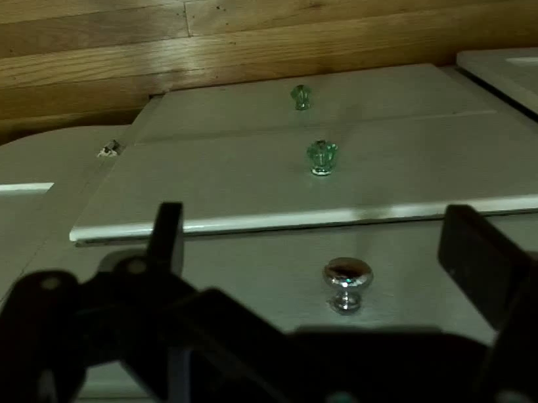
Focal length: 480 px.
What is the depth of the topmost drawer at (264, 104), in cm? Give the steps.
Real size ≈ 44.1 cm
Edge pixels: (153, 115), (463, 87)
Apparent size = √((463 - 153)² + (115 - 87)²) = 311 px
Distance = focal length · real size / apparent size = 480 · 44.1 / 311 = 68.1 cm
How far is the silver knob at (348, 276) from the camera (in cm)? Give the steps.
Real size ≈ 3.4 cm
Edge pixels: (345, 257), (354, 312)
Apparent size = √((354 - 345)² + (312 - 257)²) = 56 px
Distance = focal length · real size / apparent size = 480 · 3.4 / 56 = 29.1 cm
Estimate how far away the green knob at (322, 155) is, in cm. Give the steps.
Real size ≈ 3.4 cm
Edge pixels: (322, 140), (322, 175)
Apparent size = 175 - 140 = 35 px
Distance = focal length · real size / apparent size = 480 · 3.4 / 35 = 46.6 cm
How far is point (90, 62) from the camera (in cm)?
87.9
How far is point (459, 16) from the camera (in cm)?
78.9
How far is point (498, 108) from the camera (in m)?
0.60
